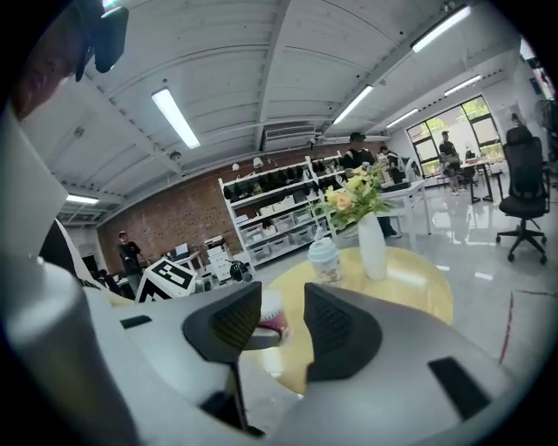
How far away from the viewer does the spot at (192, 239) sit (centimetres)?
277 cm
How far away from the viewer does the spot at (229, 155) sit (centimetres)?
299 cm
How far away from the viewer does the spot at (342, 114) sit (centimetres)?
214 cm
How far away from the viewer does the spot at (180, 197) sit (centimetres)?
270 cm
